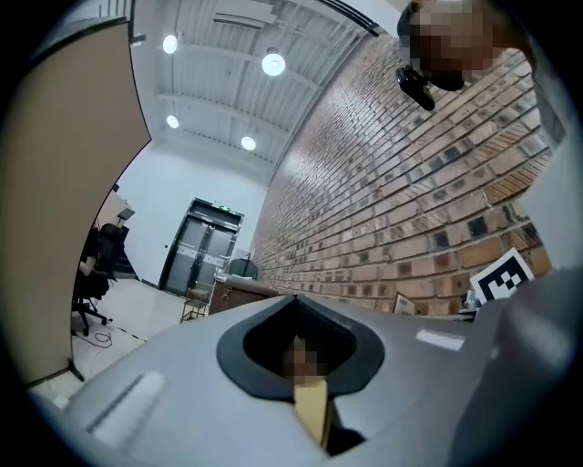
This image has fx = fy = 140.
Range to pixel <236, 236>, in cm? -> 442
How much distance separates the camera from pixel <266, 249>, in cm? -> 206
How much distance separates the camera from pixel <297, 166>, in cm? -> 199
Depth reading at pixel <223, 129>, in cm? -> 425
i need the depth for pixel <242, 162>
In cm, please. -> 513
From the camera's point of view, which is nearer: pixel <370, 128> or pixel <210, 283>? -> pixel <370, 128>
